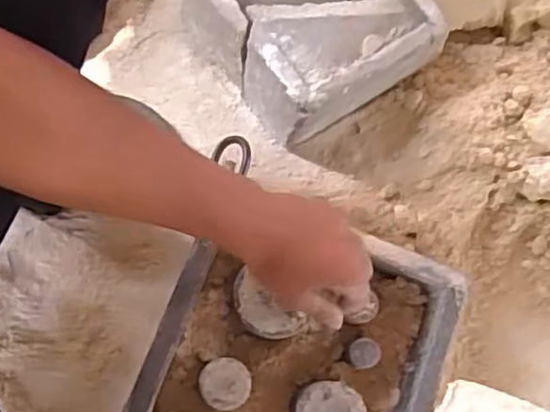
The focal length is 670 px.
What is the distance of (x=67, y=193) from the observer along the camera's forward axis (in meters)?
0.360

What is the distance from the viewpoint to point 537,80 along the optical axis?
77.5cm

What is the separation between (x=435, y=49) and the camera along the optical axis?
28.49 inches

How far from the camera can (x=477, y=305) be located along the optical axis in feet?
2.386

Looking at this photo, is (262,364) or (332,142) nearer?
(262,364)

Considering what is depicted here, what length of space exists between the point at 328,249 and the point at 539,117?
0.383 metres

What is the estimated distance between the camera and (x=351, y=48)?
71.1 cm

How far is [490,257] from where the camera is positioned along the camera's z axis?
0.738 meters

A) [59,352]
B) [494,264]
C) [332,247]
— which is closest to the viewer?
[332,247]

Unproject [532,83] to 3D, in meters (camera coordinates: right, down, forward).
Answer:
(0.280, -0.134, 0.767)

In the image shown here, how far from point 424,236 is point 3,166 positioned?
0.475 metres

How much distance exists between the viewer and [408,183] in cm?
74.6

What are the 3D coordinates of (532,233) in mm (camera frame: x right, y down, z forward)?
(275, 31, 747)

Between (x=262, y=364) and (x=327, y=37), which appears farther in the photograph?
(x=327, y=37)

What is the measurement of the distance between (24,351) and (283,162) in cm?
34.1

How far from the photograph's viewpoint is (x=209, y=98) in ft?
2.451

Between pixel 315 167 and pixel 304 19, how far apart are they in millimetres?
158

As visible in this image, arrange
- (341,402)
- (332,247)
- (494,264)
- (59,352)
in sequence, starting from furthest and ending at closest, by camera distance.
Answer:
1. (494,264)
2. (59,352)
3. (341,402)
4. (332,247)

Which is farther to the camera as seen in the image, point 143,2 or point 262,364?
point 143,2

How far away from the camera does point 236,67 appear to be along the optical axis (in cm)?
72.4

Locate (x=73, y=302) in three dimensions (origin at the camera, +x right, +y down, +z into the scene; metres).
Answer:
(-0.212, 0.102, 0.681)

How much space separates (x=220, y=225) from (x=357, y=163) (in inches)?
13.01

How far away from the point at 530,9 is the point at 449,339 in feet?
1.390
